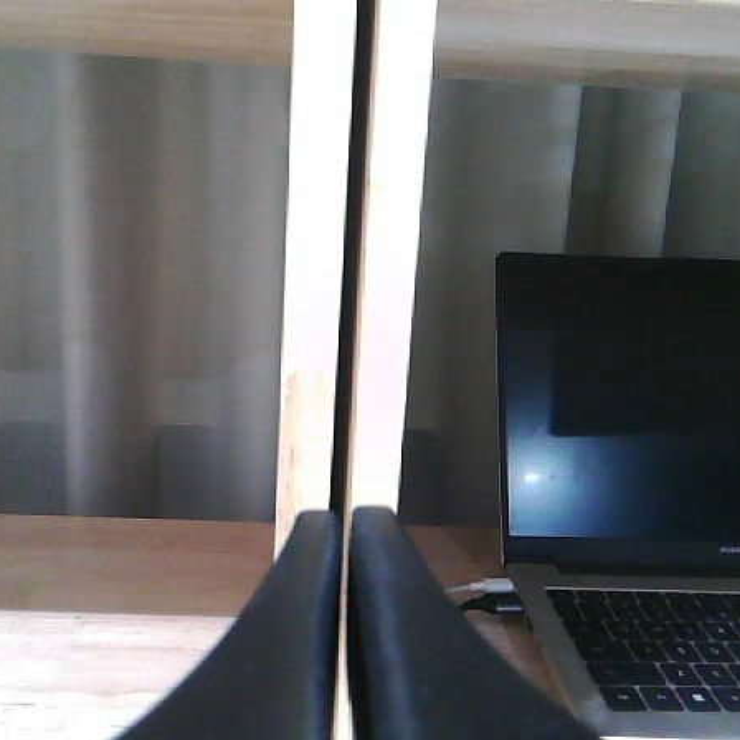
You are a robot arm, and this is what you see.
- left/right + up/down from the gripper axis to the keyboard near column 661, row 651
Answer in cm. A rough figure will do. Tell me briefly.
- Move 18 centimetres right and 24 centimetres down.
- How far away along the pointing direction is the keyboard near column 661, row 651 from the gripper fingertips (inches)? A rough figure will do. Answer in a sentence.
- In the gripper's forward direction, the gap from the tips to the keyboard near column 661, row 651 measures 10 inches.
